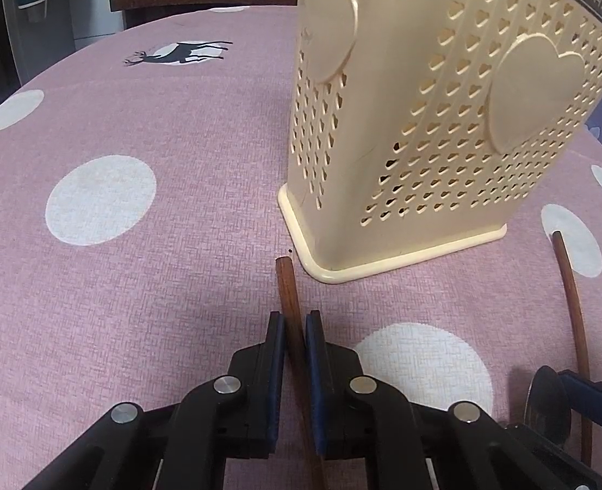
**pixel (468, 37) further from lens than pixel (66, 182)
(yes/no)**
No.

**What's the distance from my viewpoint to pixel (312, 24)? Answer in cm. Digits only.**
8.6

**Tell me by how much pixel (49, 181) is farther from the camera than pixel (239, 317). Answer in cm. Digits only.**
3.0

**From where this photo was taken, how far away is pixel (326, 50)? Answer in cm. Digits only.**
8.4

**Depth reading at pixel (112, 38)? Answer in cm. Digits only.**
30.7

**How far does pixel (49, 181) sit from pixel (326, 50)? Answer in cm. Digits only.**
18.4

